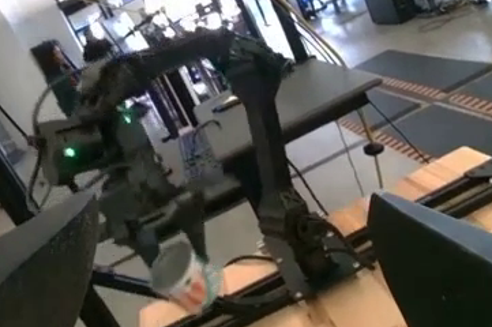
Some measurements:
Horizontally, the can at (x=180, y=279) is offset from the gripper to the left.
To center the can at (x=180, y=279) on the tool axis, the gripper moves 1 in left and 11 in down.
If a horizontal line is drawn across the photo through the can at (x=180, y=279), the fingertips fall above it.
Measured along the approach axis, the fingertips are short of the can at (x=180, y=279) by 12 in.
